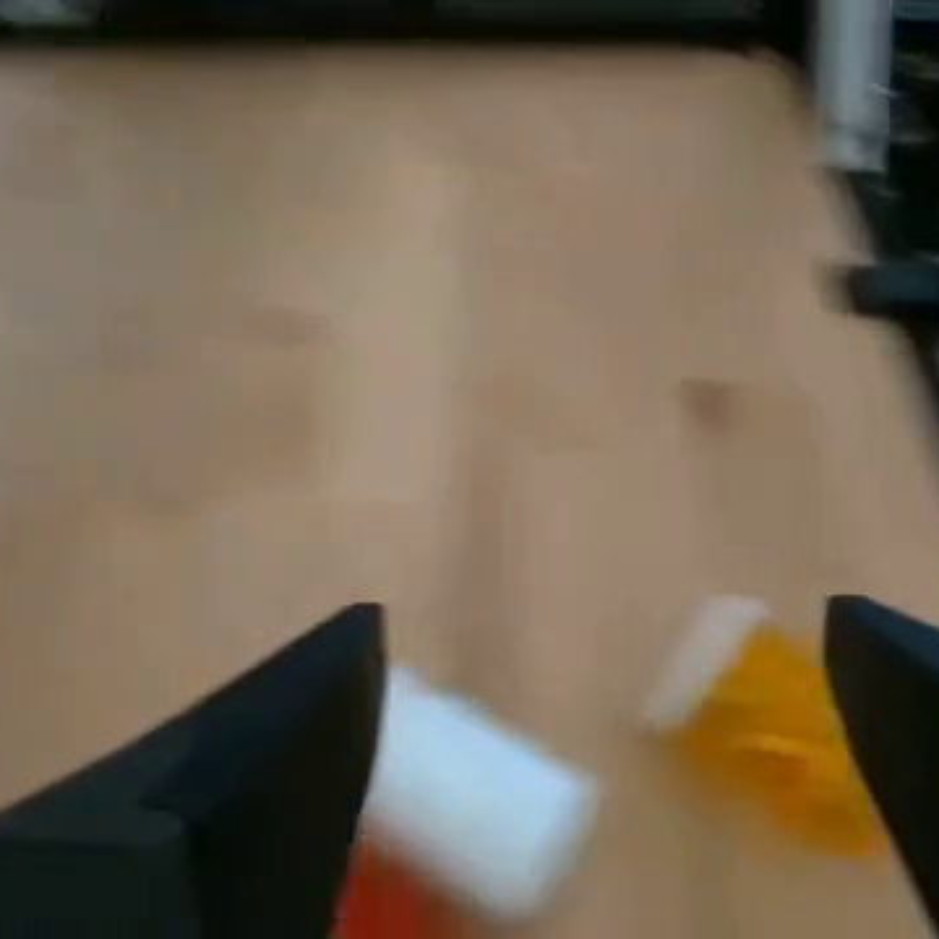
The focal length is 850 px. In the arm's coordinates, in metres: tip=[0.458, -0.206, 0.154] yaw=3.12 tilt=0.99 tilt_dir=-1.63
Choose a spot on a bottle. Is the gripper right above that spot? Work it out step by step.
Bottle: pixel (470, 799)
Spot straight below the gripper: (528, 858)
Gap right in the image ≈ -0.014 m
Gap up in the image ≈ 0.015 m
Image right, in the arm's axes = (cos(yaw), sin(yaw)) = (cos(3.12), sin(3.12)) = (-1.000, 0.022)
Image up, in the arm's axes = (-sin(yaw), cos(yaw)) = (-0.022, -1.000)
Move = gap right × image right + gap up × image up = -0.014 × (-1.000, 0.022) + 0.015 × (-0.022, -1.000) = (0.014, -0.015) m
New position = tip + move = (0.458, -0.206) + (0.014, -0.015) = (0.472, -0.221) m
Length of the move = √(0.014² + (-0.015)²) = 0.021 m
Lined up (within 0.02 m)? 0.021 ≥ 0.02, so no
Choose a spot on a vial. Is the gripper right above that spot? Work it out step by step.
Vial: pixel (775, 731)
Spot straight below the gripper: (528, 858)
Gap right in the image ≈ 0.068 m
Gap up in the image ≈ 0.033 m
Image right, in the arm's axes = (cos(yaw), sin(yaw)) = (cos(3.12), sin(3.12)) = (-1.000, 0.022)
Image up, in the arm's axes = (-sin(yaw), cos(yaw)) = (-0.022, -1.000)
Move = gap right × image right + gap up × image up = 0.068 × (-1.000, 0.022) + 0.033 × (-0.022, -1.000) = (-0.069, -0.032) m
New position = tip + move = (0.458, -0.206) + (-0.069, -0.032) = (0.389, -0.238) m
Length of the move = √((-0.069)² + (-0.032)²) = 0.076 m
Lined up (within 0.02 m)? 0.076 ≥ 0.02, so no
